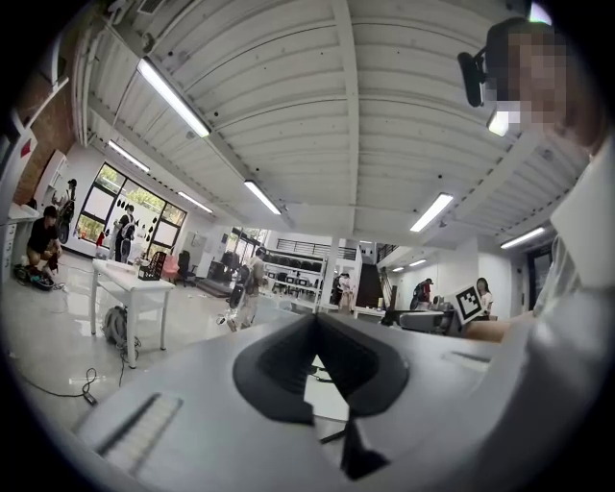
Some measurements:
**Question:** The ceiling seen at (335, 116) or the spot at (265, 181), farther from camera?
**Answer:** The spot at (265, 181)

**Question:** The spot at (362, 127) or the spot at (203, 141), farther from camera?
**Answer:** The spot at (203, 141)

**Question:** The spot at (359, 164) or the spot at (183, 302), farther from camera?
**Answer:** The spot at (183, 302)

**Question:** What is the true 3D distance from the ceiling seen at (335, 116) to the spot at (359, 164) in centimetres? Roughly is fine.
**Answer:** Approximately 78cm

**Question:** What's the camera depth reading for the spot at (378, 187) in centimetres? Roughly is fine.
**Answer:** Approximately 222cm

